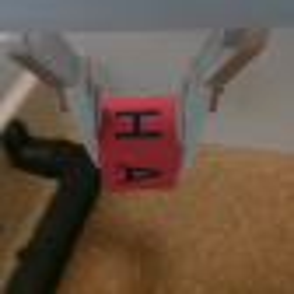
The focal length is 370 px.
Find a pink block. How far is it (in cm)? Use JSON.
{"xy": [138, 148], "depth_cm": 17.6}
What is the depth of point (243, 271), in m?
0.377
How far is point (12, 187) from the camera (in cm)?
29.9
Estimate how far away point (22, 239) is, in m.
0.331
